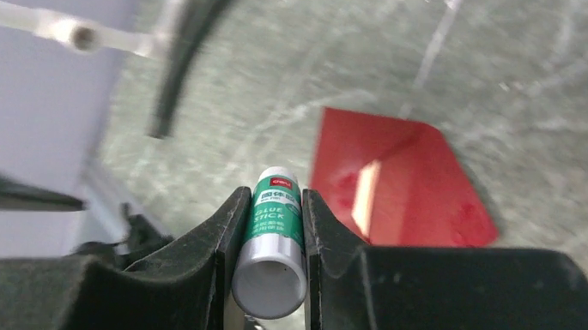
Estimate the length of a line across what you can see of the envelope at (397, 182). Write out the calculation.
True span ~ 16.9 cm
Edges: (312, 169), (477, 196)
Span in the image = sqrt((477 - 312)**2 + (196 - 169)**2) = 167 px
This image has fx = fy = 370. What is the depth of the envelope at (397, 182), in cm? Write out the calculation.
Depth = focal length * true span / span in the image = 370 * 16.9 / 167 = 37.4 cm
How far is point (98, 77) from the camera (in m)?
0.658
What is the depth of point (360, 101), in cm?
38.8
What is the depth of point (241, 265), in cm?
10.0
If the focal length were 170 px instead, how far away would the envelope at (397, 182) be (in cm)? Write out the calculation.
Depth = focal length * true span / span in the image = 170 * 16.9 / 167 = 17.2 cm
